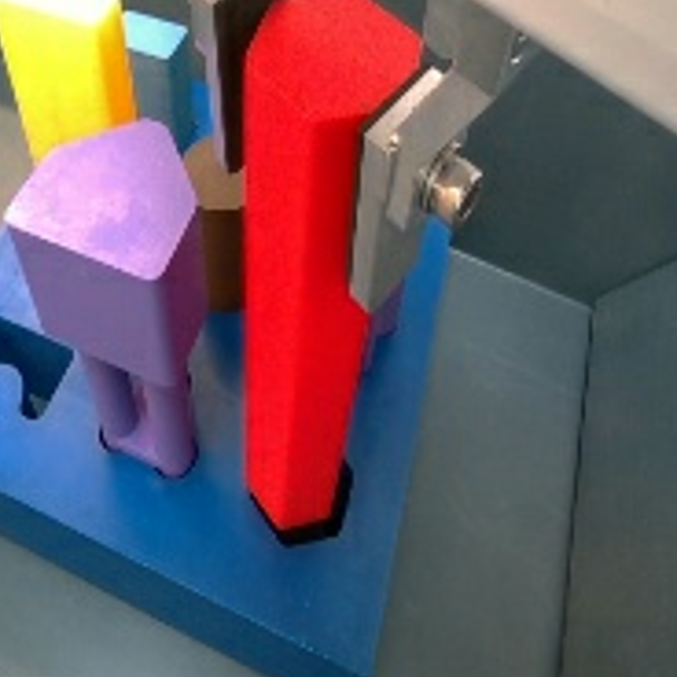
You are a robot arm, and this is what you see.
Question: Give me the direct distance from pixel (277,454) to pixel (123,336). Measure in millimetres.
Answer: ~59 mm.

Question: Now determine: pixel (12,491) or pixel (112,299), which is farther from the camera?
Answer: Pixel (12,491).

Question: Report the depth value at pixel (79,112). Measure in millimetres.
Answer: ~237 mm.

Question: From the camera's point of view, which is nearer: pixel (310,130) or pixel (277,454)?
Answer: Pixel (310,130).

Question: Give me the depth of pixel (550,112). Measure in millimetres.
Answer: ~333 mm.

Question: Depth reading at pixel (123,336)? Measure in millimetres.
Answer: ~173 mm.

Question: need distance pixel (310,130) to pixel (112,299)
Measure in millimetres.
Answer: ~81 mm.

